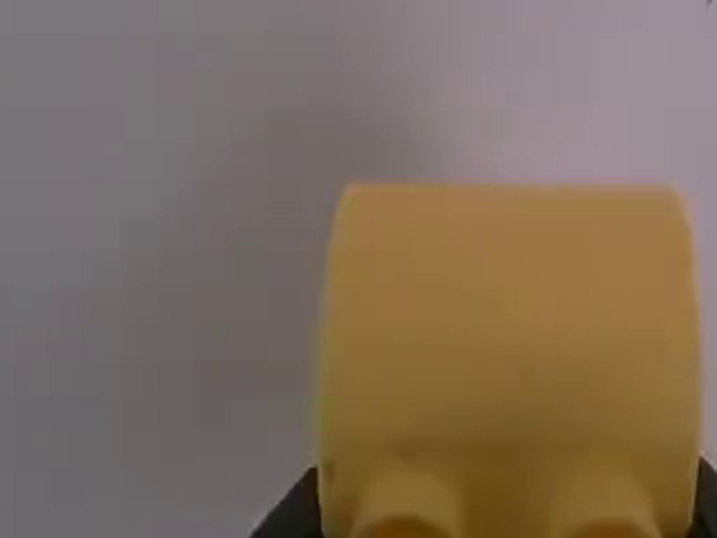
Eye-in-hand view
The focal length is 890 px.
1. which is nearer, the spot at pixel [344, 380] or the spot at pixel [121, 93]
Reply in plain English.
The spot at pixel [344, 380] and the spot at pixel [121, 93] differ in depth, and the closer of them is the spot at pixel [344, 380].
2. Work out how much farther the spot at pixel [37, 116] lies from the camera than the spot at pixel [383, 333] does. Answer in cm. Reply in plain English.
The extra depth of the spot at pixel [37, 116] over the spot at pixel [383, 333] is 6.2 cm.
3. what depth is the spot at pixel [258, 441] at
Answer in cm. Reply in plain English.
Measured from the camera, the spot at pixel [258, 441] is 15.3 cm away.
